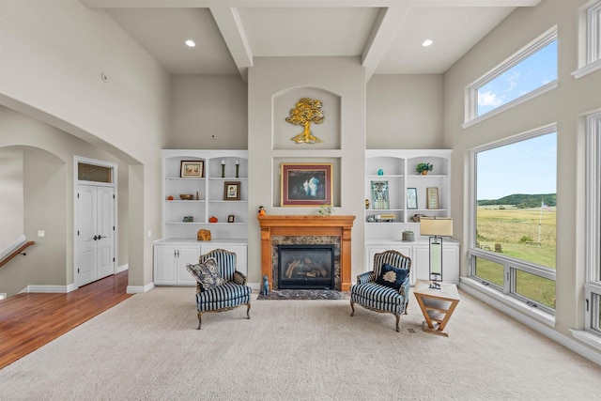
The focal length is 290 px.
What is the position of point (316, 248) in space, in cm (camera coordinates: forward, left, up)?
(530, -30, -88)

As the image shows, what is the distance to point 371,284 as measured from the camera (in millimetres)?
4172

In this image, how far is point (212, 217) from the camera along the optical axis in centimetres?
598

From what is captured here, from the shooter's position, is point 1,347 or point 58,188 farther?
point 58,188

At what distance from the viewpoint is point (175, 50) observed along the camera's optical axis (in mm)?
5180

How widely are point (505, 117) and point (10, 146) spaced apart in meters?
7.72

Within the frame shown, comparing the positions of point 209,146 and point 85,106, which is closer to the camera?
point 85,106

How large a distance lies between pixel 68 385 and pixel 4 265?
165 inches

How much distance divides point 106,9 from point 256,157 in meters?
3.00

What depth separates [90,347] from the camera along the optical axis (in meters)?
3.24

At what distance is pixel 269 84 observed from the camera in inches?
211

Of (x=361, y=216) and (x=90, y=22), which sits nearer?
(x=90, y=22)

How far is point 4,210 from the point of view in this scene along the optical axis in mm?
5418

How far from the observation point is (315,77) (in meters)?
5.36

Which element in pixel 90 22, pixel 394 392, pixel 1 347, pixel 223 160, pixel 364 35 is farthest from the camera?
pixel 223 160

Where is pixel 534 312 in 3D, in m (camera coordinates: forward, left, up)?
(3.71, -3.02, -1.44)

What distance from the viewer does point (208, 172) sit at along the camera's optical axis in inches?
229

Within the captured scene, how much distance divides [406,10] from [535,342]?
439 centimetres

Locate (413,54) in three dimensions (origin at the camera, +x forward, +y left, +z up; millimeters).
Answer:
(5355, -2109, 2713)

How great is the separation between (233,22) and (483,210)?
5.04 m

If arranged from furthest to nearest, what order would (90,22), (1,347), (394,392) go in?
(90,22) → (1,347) → (394,392)

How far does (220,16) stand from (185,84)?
2.73 m

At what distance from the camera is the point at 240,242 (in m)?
5.53
